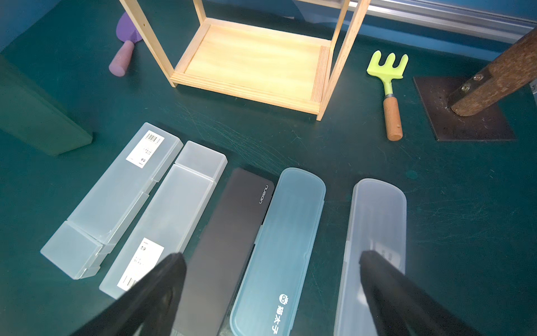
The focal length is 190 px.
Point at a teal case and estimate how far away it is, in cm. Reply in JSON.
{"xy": [263, 312], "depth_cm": 23.5}
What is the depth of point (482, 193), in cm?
31.6
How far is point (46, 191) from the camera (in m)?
0.31
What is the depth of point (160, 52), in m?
0.32
